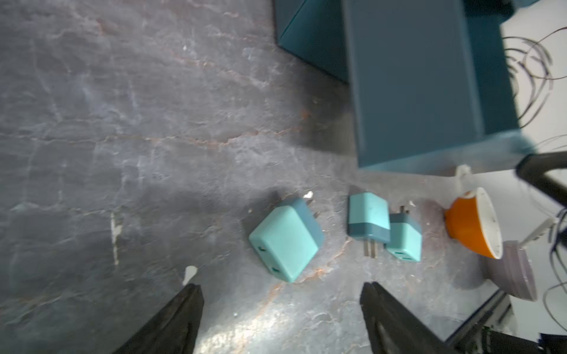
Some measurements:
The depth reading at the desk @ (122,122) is 11.9 cm.
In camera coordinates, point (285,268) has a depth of 13.4 cm.
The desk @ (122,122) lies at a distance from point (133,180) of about 3.4 cm.
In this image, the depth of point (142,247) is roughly 11.3 cm.
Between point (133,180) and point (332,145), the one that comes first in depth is point (133,180).
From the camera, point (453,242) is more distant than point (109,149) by 27.2 cm.
